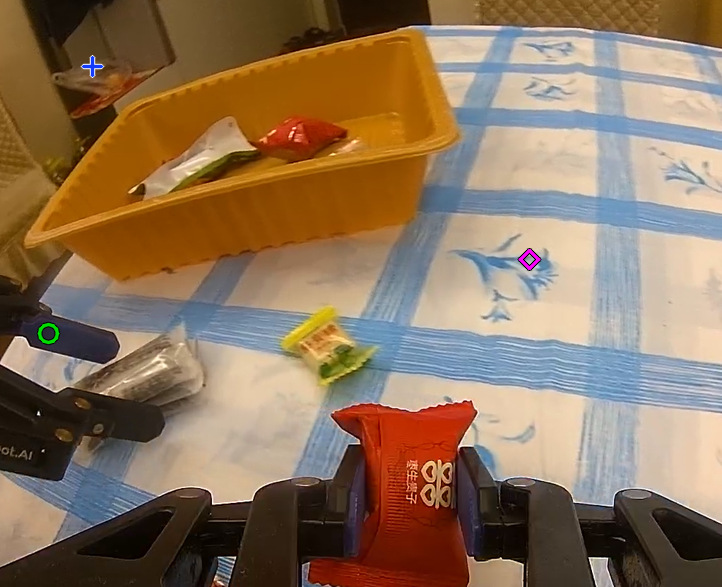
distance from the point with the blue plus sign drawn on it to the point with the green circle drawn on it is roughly 227.3cm
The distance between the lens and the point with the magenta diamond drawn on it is 27.3cm.
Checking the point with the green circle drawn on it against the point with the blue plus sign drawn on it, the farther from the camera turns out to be the point with the blue plus sign drawn on it.
